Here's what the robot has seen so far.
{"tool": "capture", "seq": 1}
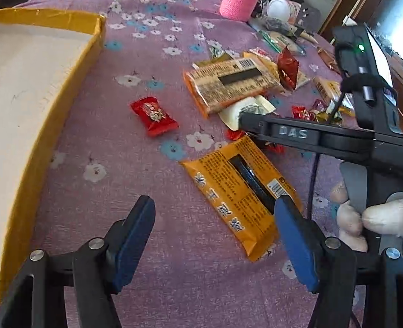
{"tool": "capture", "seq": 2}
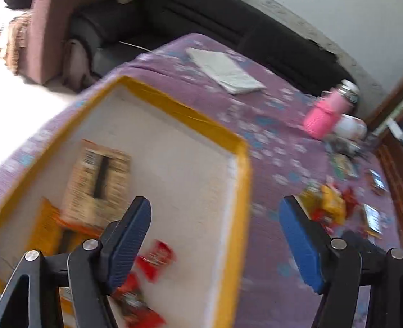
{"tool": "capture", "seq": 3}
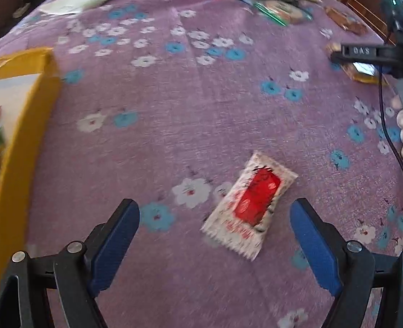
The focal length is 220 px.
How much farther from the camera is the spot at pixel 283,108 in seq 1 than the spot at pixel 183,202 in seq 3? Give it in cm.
14.2 centimetres

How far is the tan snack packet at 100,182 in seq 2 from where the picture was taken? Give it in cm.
20.8 centimetres

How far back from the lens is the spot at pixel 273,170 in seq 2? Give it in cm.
40.3 centimetres

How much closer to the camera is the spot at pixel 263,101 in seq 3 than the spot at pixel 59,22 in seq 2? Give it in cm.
67.0 centimetres

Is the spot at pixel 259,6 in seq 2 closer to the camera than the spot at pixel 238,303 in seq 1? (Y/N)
N

